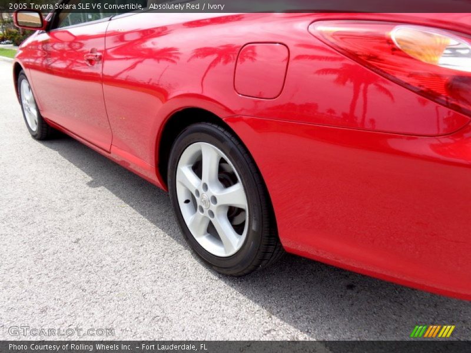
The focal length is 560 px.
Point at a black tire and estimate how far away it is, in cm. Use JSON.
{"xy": [256, 201], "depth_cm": 218.6}
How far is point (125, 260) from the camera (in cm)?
261.3
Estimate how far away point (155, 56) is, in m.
2.46
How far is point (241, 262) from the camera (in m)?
2.35
